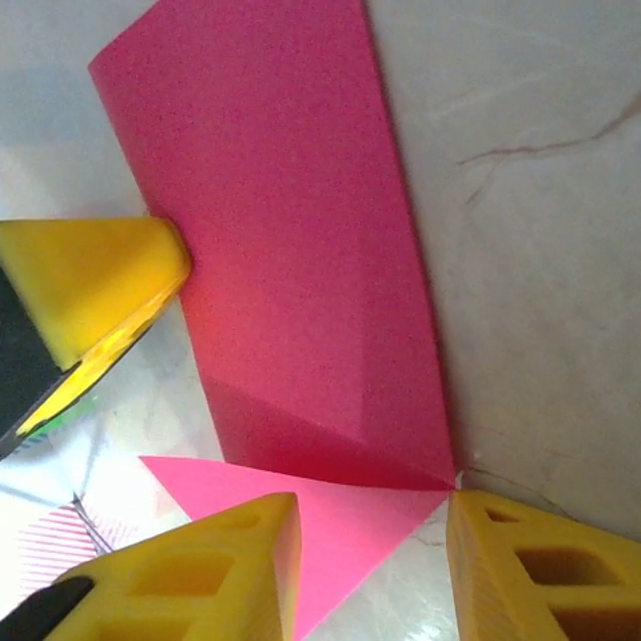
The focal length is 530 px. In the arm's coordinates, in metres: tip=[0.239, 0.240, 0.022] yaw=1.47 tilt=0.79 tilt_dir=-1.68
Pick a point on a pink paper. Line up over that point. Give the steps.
Pink paper: at (353, 526)
Where the gripper would land: (410, 490)
Gap right in the image ~ -0.017 m
Gap up in the image ~ -0.022 m
Image right, in the arm's axes = (cos(yaw), sin(yaw)) = (cos(1.47), sin(1.47)) = (0.101, 0.995)
Image up, in the arm's axes = (-sin(yaw), cos(yaw)) = (-0.995, 0.101)
Move = gap right * image right + gap up * image up = -0.017 * (0.101, 0.995) + (-0.022) * (-0.995, 0.101) = (0.020, -0.019) m
Target = tip + move = (0.239, 0.240) + (0.020, -0.019) = (0.259, 0.221) m
Length of the move = sqrt(0.020**2 + (-0.019)**2) = 0.028 m
Lined up before the move (within 0.02 m)? 0.028 >= 0.02, so no
